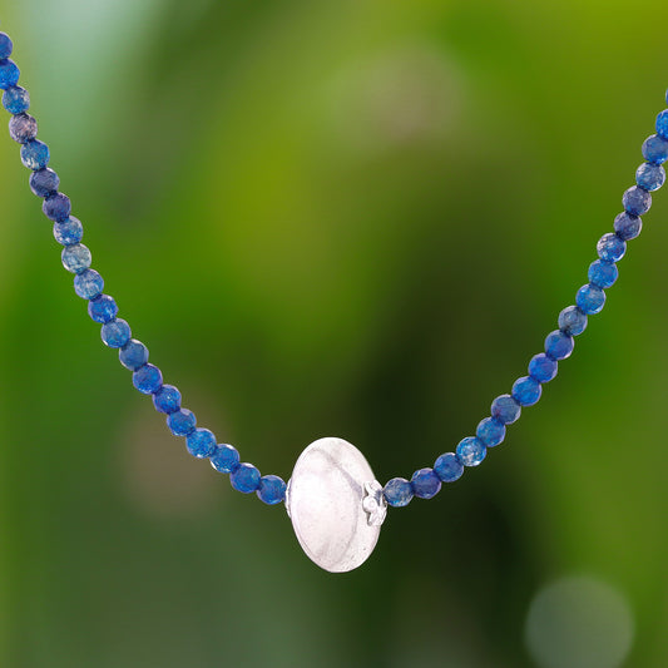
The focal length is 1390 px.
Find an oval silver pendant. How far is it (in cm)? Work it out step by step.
Location: (335, 505)
Edges: (325, 439), (345, 572)
Size in the image = √((345 - 325)² + (572 - 439)²) = 134 px
True size ≈ 1.5 cm
Depth = focal length · true size / size in the image = 1390 · 1.5 / 134 = 15.6 cm
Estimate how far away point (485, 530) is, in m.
0.174
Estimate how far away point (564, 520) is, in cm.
17.2
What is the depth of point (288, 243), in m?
0.174
